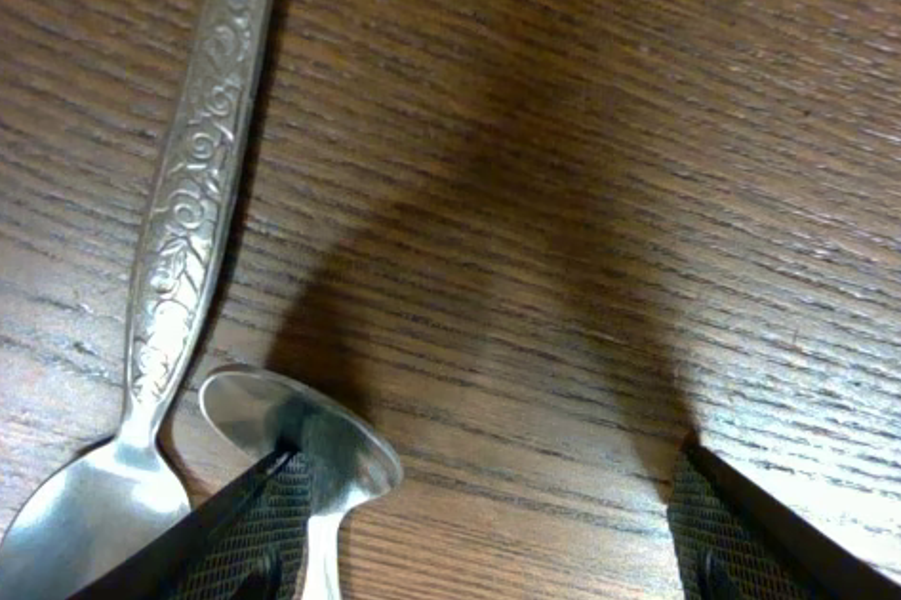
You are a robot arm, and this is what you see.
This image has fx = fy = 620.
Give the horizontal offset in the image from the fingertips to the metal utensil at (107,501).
Left: 5.8 cm.
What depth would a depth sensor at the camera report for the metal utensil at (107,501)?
9.4 cm.
